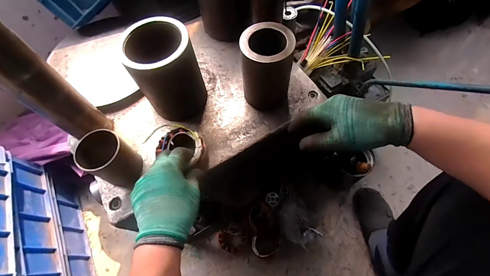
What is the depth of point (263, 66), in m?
0.400
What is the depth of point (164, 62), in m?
0.392
